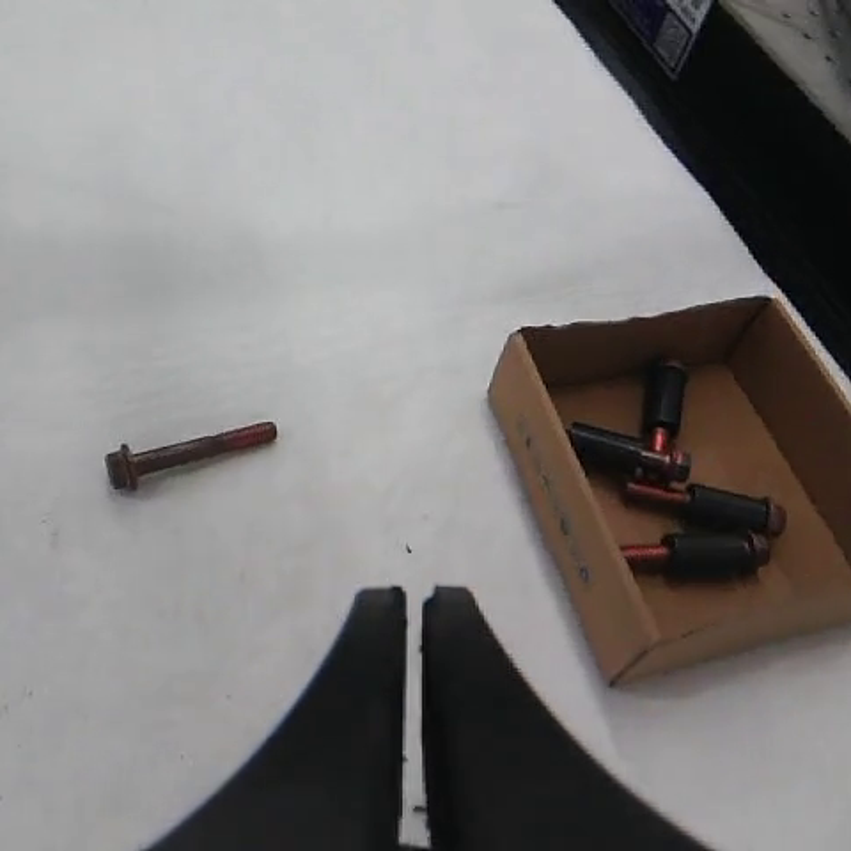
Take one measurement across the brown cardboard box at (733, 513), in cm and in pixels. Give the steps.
Physical size ≈ 15.7 cm
Opposite edges: (656, 318), (782, 636)
Size in the image = sqrt((782 - 656)^2 + (636 - 318)^2) = 342 px
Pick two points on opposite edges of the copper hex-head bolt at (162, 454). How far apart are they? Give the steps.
Physical size ≈ 5.9 cm
Opposite edges: (108, 474), (241, 427)
Size in the image = sqrt((241 - 108)^2 + (474 - 427)^2) = 141 px
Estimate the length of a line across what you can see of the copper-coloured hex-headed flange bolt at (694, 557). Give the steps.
Physical size ≈ 2.1 cm
Opposite edges: (694, 534), (694, 580)
Size in the image = 580 - 534 = 46 px
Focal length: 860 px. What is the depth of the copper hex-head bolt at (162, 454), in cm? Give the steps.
Distance = focal length * physical size / size in the image = 860 * 5.9 / 141 = 36.0 cm
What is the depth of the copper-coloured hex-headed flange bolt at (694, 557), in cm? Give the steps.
Distance = focal length * physical size / size in the image = 860 * 2.1 / 46 = 39.3 cm
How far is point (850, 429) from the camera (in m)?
0.409
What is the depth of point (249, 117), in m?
0.527
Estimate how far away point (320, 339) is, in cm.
43.9
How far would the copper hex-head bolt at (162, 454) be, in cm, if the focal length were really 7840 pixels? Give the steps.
Distance = focal length * physical size / size in the image = 7840 * 5.9 / 141 = 328.1 cm
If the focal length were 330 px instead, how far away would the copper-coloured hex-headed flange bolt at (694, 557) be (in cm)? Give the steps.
Distance = focal length * physical size / size in the image = 330 * 2.1 / 46 = 15.1 cm
